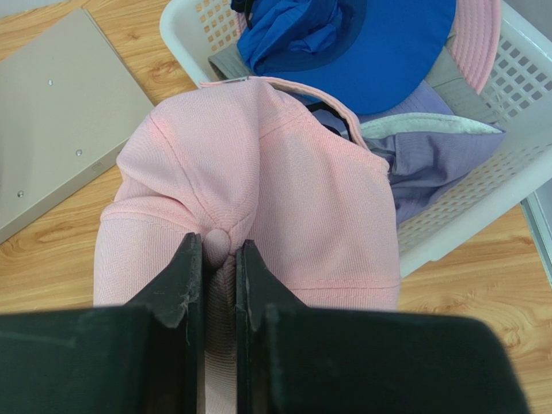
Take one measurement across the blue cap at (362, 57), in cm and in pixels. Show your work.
True size ≈ 19.0 cm
Opposite edges: (243, 57), (437, 57)
Size in the image = 437 - 243 = 194 px
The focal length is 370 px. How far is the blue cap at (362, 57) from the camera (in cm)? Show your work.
Distance = focal length · true size / size in the image = 370 · 19.0 / 194 = 36.2 cm
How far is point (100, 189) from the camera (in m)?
0.46
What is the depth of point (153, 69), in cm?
49.0
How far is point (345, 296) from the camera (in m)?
0.15
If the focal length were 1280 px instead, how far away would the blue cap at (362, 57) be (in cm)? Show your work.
Distance = focal length · true size / size in the image = 1280 · 19.0 / 194 = 125.4 cm
